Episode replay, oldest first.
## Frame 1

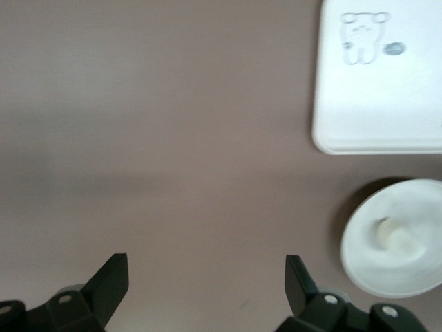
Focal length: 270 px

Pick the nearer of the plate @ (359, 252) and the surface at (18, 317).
the surface at (18, 317)
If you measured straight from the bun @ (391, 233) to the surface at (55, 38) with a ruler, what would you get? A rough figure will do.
about 21 inches
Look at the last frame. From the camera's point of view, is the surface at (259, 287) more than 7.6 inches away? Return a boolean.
true
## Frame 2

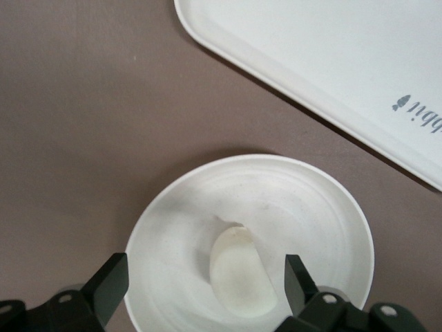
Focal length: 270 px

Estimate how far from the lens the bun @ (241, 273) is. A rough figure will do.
about 7 inches
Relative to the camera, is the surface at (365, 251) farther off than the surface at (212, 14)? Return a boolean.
true
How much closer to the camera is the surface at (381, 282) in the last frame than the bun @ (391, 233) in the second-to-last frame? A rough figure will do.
5 inches
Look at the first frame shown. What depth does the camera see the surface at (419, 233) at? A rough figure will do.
about 16 inches
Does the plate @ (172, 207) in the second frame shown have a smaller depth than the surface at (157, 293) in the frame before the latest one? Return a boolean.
true
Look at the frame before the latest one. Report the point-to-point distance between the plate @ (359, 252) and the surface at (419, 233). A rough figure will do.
about 4 inches
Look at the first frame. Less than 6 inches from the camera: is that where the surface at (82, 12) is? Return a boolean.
false
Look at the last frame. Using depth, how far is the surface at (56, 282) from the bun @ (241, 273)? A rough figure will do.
about 6 inches
